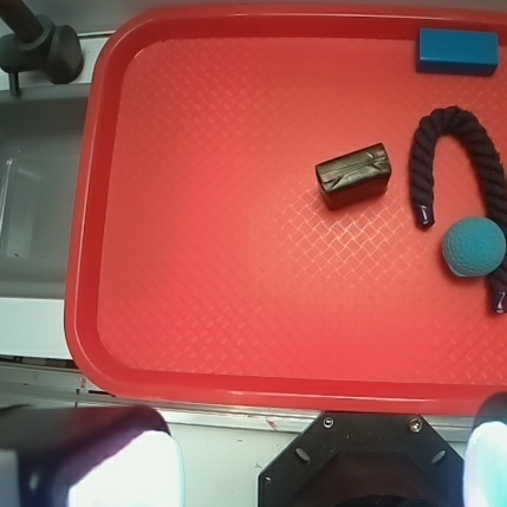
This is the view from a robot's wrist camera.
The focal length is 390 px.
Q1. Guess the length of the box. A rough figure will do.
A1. 5 centimeters.

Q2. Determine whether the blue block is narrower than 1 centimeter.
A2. No.

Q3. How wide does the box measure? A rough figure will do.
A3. 3 centimeters.

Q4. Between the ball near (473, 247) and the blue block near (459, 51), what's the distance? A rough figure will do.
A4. 16 centimeters.

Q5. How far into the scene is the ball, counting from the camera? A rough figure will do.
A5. 25 centimeters.

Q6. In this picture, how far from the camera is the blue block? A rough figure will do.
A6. 29 centimeters.

